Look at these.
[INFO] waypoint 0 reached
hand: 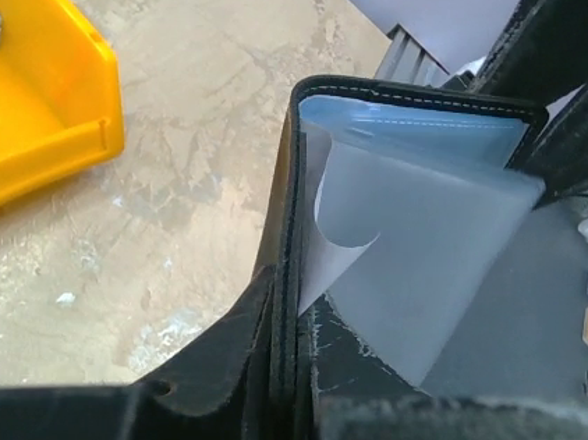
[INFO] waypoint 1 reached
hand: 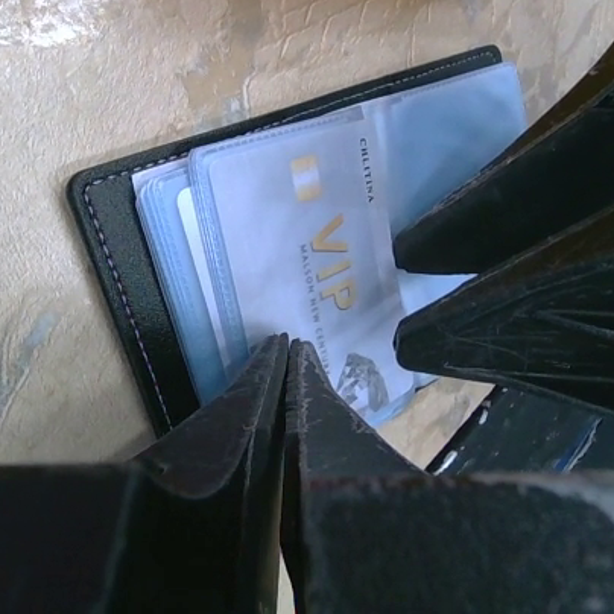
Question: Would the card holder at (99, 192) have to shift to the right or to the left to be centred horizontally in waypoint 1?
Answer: right

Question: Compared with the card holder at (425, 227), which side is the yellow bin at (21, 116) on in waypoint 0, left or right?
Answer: left

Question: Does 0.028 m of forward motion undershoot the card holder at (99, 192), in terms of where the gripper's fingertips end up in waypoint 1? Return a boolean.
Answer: false

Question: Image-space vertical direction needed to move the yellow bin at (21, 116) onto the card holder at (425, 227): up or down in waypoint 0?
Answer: down

